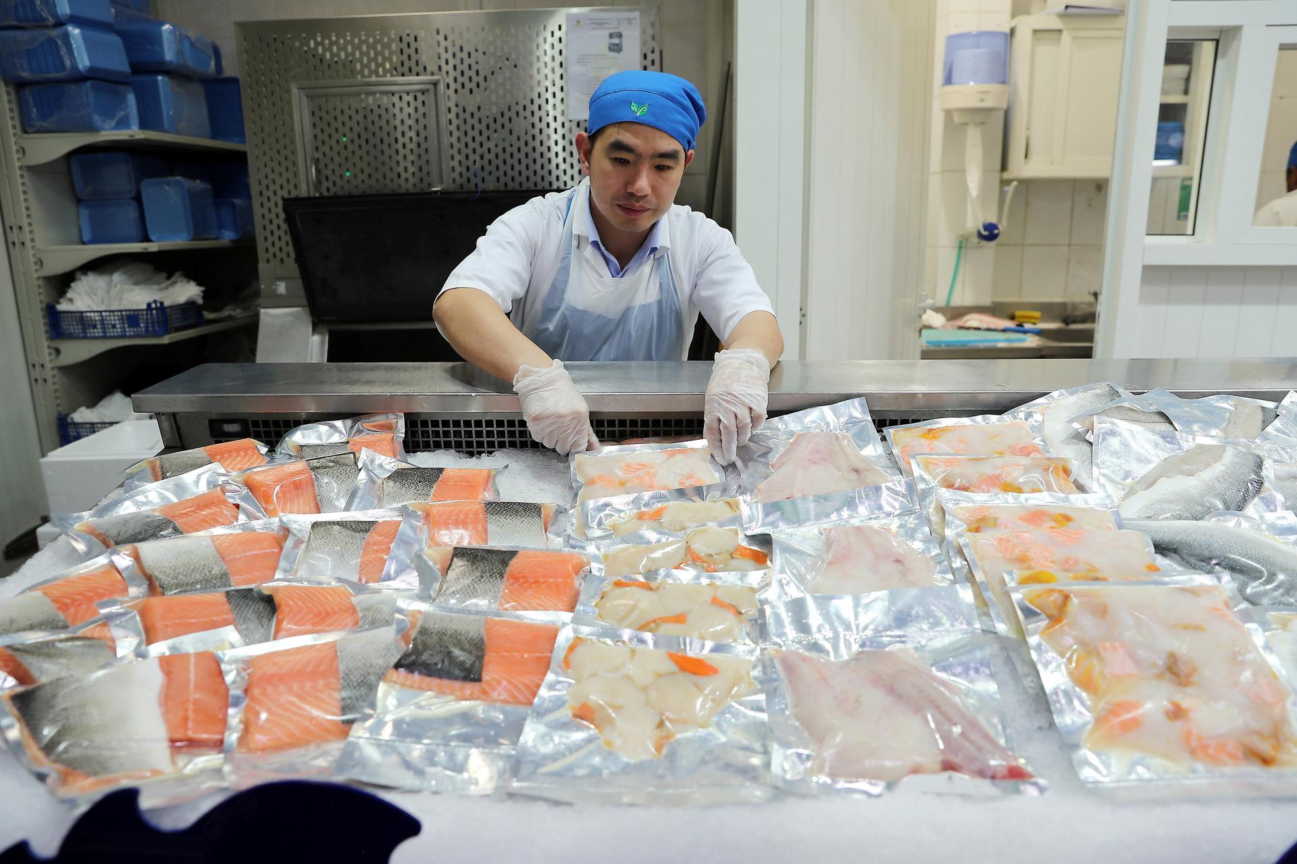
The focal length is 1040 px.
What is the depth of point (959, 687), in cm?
100.9
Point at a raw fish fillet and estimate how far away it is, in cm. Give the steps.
Location: (887, 719)
Opposite edges: (776, 665), (1030, 773)
Apparent span = √((1030 - 776)² + (773 - 665)²) = 276 px
Real span ≈ 26.0 cm
Depth = focal length × real span / apparent span = 1040 × 26.0 / 276 = 98.0 cm
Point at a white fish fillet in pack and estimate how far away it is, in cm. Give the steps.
Location: (887, 696)
Opposite edges: (763, 656), (1043, 783)
Apparent span = √((1043 - 763)² + (783 - 656)²) = 307 px
Real span ≈ 29.7 cm
Depth = focal length × real span / apparent span = 1040 × 29.7 / 307 = 100.6 cm
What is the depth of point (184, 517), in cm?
130.3
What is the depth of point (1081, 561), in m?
1.151
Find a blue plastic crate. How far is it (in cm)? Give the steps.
Location: (123, 321)
Opposite edges: (49, 325), (201, 317)
Apparent span = √((201 - 49)² + (325 - 317)²) = 152 px
Real span ≈ 43.0 cm
Depth = focal length × real span / apparent span = 1040 × 43.0 / 152 = 294.2 cm
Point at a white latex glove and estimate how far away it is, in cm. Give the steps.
Location: (735, 400)
Opposite edges: (721, 463), (748, 348)
Apparent span = √((748 - 721)² + (463 - 348)²) = 118 px
Real span ≈ 16.8 cm
Depth = focal length × real span / apparent span = 1040 × 16.8 / 118 = 148.1 cm
